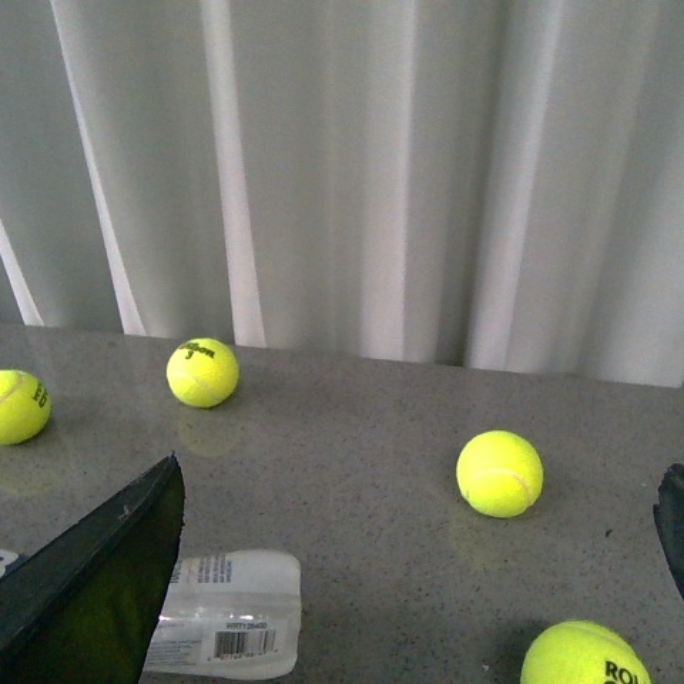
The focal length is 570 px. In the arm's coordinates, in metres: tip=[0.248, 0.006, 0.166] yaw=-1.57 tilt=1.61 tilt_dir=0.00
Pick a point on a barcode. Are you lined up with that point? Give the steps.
Barcode: at (245, 643)
Where the gripper would land, going straight down: below the picture
Offset right in the picture ≈ -0.075 m
Offset up in the picture ≈ 0.116 m
Picture right, in the arm's axes = (cos(yaw), sin(yaw)) = (cos(-1.57), sin(-1.57)) = (0.001, -1.000)
Picture up, in the arm's axes = (-sin(yaw), cos(yaw)) = (1.000, 0.001)
Move = offset right × picture right + offset up × picture up = -0.075 × (0.001, -1.000) + 0.116 × (1.000, 0.001) = (0.116, 0.075) m
New position = tip + move = (0.248, 0.006) + (0.116, 0.075) = (0.364, 0.081) m
Distance to move = √(0.116² + 0.075²) = 0.138 m
Lined up (within 0.02 m)? 0.138 ≥ 0.02, so no
